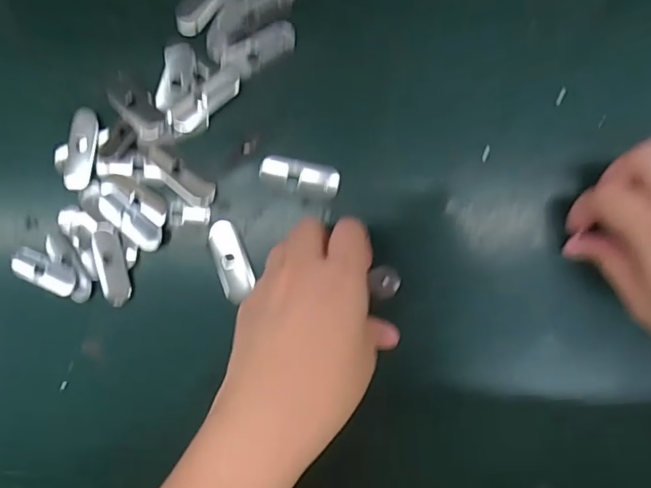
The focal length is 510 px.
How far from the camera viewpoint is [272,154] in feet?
1.05

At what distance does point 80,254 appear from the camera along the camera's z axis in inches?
13.26

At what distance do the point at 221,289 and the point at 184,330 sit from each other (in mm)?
37

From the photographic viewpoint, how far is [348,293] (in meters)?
0.24

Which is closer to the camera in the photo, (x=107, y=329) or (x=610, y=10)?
(x=610, y=10)

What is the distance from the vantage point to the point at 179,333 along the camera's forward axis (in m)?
0.33

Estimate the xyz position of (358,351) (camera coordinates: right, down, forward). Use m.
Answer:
(0.016, 0.052, 0.242)

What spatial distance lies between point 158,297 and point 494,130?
0.24 m

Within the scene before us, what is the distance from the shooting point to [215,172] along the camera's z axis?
32.6 cm

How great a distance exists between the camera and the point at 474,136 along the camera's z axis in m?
0.33

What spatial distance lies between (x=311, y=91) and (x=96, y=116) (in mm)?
144

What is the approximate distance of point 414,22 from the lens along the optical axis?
0.32 m

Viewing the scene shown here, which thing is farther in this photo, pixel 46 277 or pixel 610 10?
pixel 46 277

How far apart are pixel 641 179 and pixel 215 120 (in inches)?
9.54

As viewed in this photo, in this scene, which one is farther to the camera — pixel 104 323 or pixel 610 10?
pixel 104 323

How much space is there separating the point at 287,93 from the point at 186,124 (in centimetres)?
6.7

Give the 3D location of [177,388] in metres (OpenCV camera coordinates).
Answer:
(-0.097, 0.095, 0.329)

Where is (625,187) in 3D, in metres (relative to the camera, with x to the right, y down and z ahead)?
(0.146, -0.027, 0.248)

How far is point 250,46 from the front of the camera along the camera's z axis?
323 millimetres

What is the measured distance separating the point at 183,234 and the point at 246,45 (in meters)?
0.13

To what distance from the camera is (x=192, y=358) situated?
0.33 m
